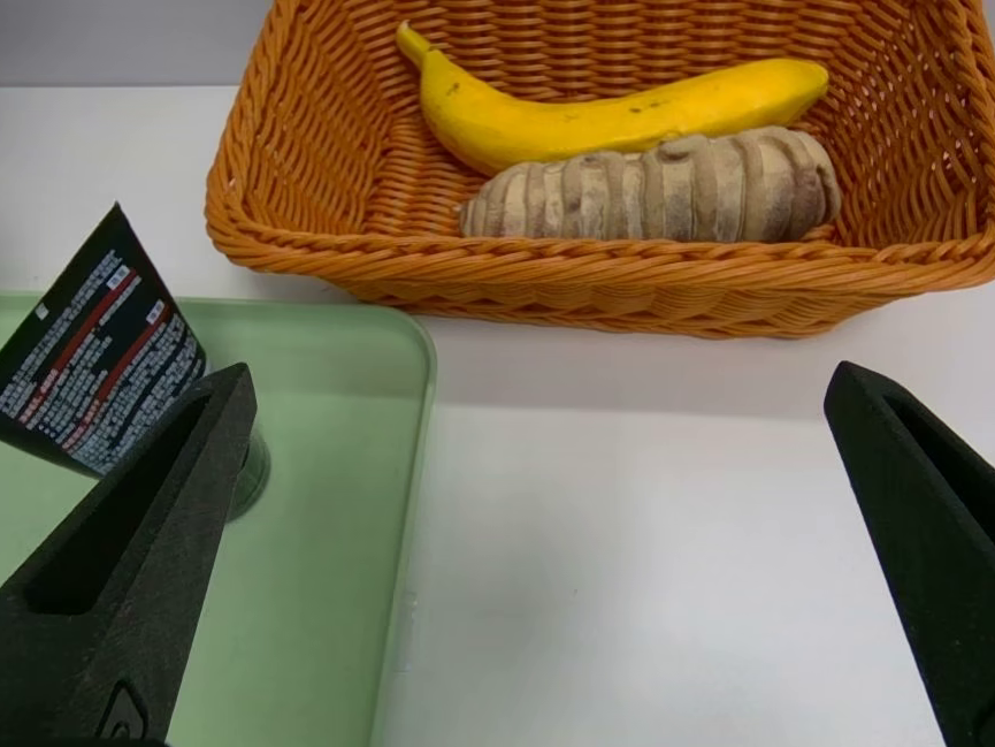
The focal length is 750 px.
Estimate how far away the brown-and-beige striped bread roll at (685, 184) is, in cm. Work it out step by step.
True size ~ 13.6 cm
Edges: (485, 184), (836, 184)
Size in the image = 836 - 485 = 351 px
Depth = focal length * true size / size in the image = 750 * 13.6 / 351 = 29.1 cm
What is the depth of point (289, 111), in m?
0.325
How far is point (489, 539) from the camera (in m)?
0.308
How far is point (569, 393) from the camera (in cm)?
33.7
